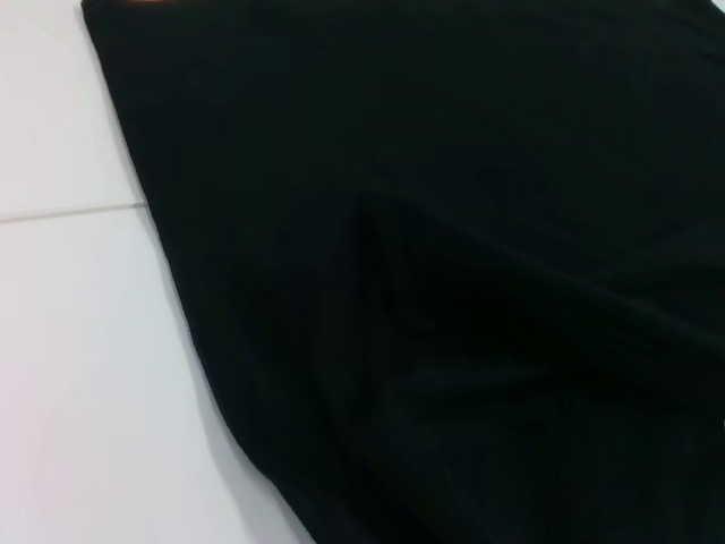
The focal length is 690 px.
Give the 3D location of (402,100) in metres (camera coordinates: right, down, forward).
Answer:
(0.029, -0.106, 0.419)

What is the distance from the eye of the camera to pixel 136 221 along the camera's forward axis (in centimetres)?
31.3

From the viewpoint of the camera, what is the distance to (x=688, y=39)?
54.7 cm

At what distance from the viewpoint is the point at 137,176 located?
1.087 ft

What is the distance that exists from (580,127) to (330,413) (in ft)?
0.888

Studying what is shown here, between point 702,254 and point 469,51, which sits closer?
point 702,254

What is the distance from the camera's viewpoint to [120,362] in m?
0.259

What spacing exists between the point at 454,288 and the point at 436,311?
0.015 metres

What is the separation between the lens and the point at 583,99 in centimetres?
45.6

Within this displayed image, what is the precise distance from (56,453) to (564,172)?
11.67 inches

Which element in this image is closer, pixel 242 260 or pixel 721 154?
pixel 242 260

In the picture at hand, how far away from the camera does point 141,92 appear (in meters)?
0.375

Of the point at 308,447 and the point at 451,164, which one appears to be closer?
the point at 308,447

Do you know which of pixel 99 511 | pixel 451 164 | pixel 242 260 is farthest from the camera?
pixel 451 164

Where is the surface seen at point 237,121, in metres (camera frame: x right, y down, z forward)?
(-0.063, -0.083, 0.373)

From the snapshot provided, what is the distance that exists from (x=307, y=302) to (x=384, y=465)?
0.077 m

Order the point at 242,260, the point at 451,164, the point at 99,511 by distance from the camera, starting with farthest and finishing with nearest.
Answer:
1. the point at 451,164
2. the point at 242,260
3. the point at 99,511

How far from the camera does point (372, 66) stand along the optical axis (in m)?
0.441

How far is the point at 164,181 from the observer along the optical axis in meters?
0.328

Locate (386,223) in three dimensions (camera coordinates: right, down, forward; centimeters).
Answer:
(1.5, -2.4, 32.4)

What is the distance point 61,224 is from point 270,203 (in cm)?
9.2

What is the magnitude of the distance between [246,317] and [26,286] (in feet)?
0.286

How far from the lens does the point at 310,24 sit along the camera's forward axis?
18.16 inches
